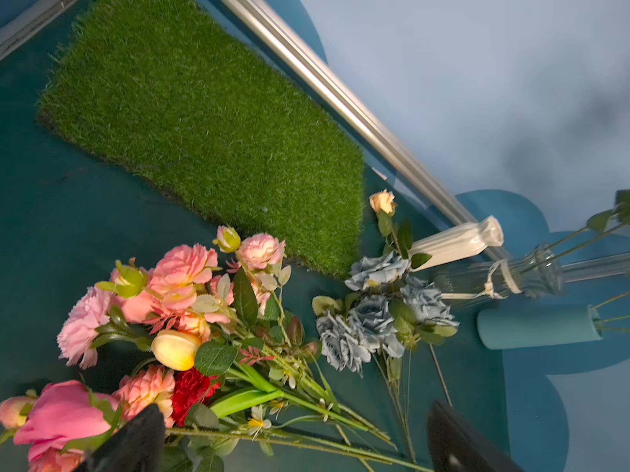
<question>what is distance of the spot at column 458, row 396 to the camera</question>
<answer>Somewhere near 0.572 m.</answer>
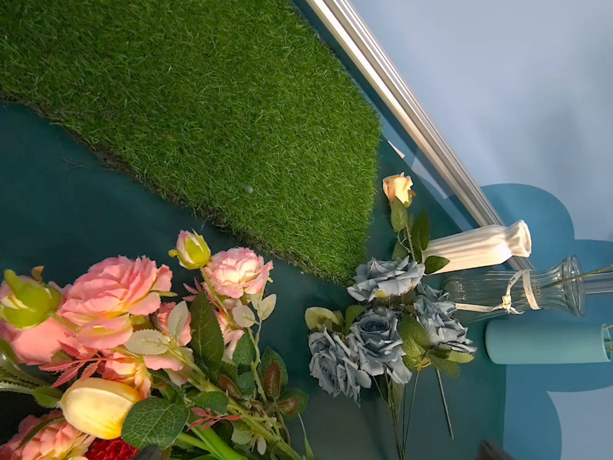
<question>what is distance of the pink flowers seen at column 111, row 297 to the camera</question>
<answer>Somewhere near 0.193 m.</answer>
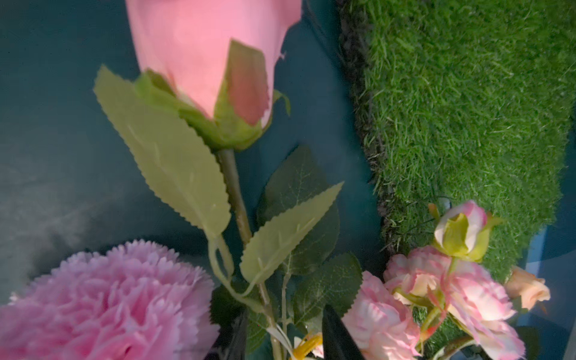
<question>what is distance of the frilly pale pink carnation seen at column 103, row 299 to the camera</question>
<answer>Somewhere near 0.065 m.</answer>
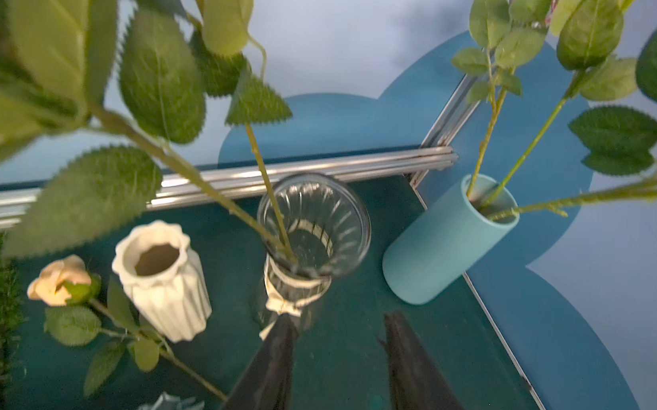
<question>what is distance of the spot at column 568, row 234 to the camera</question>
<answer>Somewhere near 0.365 m.</answer>
